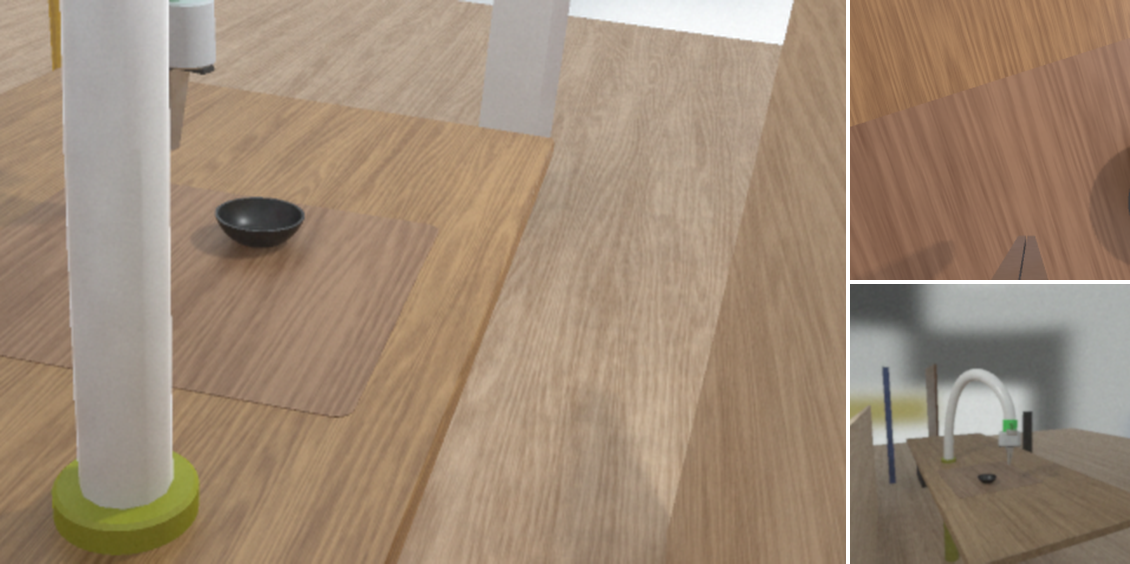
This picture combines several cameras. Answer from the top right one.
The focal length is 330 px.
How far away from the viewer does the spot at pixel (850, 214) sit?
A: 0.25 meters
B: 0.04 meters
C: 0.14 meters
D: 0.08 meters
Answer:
A
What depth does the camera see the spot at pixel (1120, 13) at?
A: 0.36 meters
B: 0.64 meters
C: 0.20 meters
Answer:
C
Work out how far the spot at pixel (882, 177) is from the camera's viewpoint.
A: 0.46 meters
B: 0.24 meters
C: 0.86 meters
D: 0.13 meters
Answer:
B
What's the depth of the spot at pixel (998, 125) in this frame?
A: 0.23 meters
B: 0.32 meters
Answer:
A
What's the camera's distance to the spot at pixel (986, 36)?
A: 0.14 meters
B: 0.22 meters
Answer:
B
